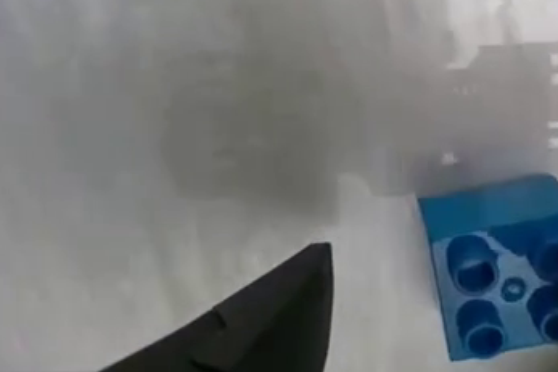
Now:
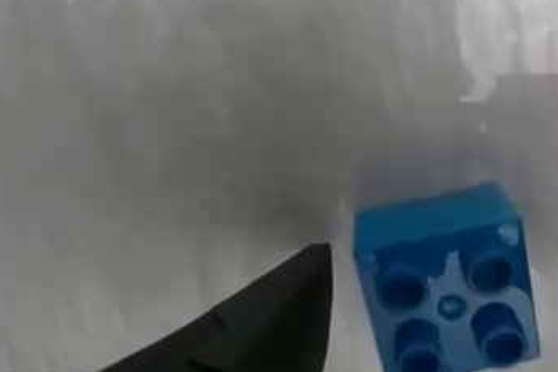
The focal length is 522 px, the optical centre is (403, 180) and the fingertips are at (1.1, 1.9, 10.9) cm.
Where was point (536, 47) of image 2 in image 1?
[522, 14]
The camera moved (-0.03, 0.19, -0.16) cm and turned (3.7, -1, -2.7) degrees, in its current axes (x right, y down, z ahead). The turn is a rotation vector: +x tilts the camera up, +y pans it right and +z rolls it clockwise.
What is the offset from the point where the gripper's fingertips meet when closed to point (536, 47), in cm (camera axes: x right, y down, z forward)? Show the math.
Same point in image 1: (522, 14)
Lens distortion: small
With the camera's turn undone = (522, 14) rotated by (-3.7, 1, 2.7) degrees = (536, 56)
Shift in y = 56 − 47 = 9 px, too small to triangulate
Depth by eye ≈ 10.7 cm
Right of the camera = (x − centre x) × depth ÷ focal length = (536 − 403) × 10.7 ÷ 522 = 2.7 cm
Down from the camera = (y − centre y) × depth ÷ focal length = (47 − 180) × 10.7 ÷ 522 = -2.7 cm
Offset = (right, down, depth) − fingertips = (2.7, -2.7, 10.7) − (1.1, 1.9, 10.9) = (1.6, -4.6, -0.2) cm
Is that point where the fingertips would close? no
